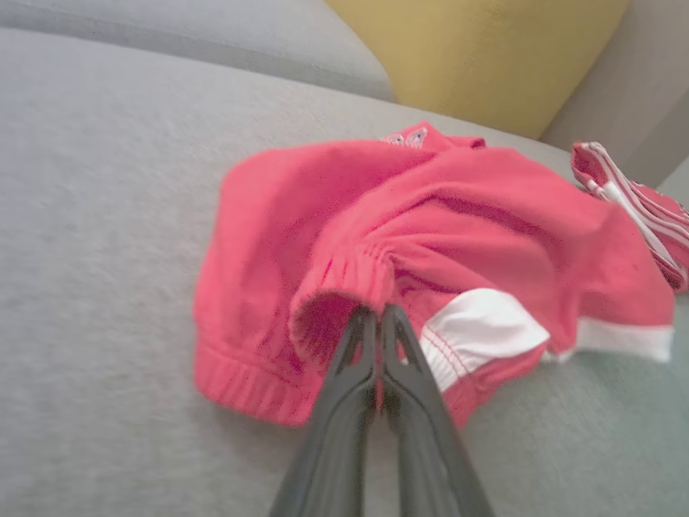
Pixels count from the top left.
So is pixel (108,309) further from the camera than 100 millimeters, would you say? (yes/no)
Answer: yes
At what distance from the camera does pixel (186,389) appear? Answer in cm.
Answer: approximately 13 centimeters
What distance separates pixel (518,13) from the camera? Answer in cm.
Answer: approximately 55 centimeters
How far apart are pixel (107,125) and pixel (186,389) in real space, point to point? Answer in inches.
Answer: approximately 6 inches
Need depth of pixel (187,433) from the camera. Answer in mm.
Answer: approximately 125 millimeters
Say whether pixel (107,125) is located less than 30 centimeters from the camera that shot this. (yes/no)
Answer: yes
